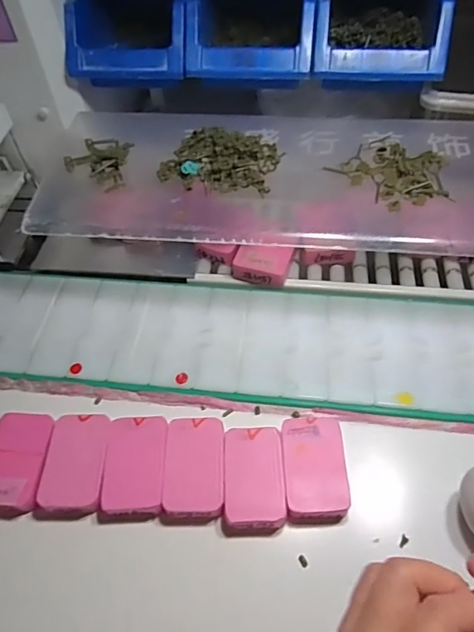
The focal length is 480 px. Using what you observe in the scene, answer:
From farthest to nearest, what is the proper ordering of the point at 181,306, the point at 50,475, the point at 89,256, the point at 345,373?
the point at 89,256 → the point at 181,306 → the point at 345,373 → the point at 50,475

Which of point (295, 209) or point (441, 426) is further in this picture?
point (295, 209)

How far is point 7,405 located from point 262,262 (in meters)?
0.264

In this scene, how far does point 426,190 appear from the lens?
395mm

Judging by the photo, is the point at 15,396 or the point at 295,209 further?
the point at 295,209

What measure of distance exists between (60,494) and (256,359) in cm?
18.8

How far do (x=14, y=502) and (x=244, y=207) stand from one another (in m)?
0.361

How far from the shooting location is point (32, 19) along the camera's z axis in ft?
1.482

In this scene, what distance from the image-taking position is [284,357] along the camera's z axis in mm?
424

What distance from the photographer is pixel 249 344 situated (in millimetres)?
432

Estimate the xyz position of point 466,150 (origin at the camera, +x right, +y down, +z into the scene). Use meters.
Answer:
(0.209, -0.151, 0.434)

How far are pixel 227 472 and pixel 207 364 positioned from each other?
101mm

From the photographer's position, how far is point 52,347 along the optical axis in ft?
1.441

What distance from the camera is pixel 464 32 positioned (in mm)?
604

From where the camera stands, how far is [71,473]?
14.11 inches

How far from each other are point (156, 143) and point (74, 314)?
228 mm

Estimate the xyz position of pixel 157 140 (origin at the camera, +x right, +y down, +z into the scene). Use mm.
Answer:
(-93, -204, 553)

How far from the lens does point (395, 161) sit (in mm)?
409

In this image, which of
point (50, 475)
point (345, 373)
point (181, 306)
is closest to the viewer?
point (50, 475)

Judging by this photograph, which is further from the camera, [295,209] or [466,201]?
[295,209]

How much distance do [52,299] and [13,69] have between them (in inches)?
9.37

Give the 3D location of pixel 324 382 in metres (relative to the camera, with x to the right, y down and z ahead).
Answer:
(0.075, 0.057, 0.408)

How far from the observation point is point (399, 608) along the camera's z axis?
0.224m
